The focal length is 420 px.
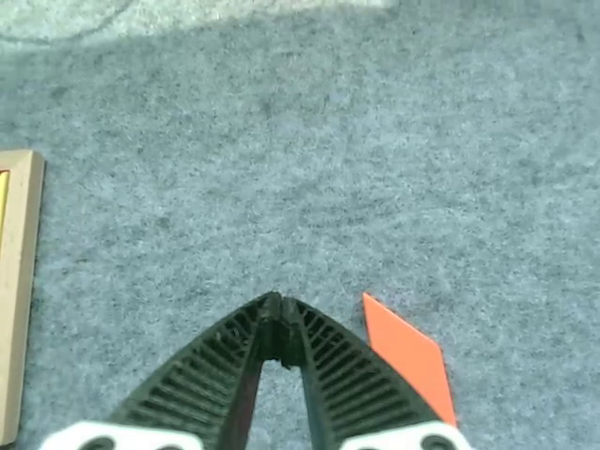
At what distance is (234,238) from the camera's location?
0.181m

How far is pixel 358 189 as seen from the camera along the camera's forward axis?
185 millimetres

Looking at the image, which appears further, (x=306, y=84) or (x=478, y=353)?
(x=306, y=84)

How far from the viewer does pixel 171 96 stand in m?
0.201

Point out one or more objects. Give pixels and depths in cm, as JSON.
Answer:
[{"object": "orange parallelogram", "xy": [408, 357], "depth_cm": 15.7}]

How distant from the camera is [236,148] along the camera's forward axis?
0.630ft

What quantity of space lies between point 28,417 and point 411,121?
201 mm

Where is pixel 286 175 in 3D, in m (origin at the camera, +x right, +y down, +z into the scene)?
(-0.011, -0.022, 0.188)

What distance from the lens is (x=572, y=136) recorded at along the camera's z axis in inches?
7.35

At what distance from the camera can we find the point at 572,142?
0.186 m

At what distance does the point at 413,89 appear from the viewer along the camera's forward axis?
0.197m

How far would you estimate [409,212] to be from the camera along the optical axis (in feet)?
0.594

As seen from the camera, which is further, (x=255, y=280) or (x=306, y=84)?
(x=306, y=84)

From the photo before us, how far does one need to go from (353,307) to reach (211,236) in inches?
2.65

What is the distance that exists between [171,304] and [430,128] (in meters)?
0.136

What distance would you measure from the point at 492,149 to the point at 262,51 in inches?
4.59

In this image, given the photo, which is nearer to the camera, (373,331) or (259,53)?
(373,331)

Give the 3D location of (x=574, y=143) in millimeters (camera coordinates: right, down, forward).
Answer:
(115, -36, 186)
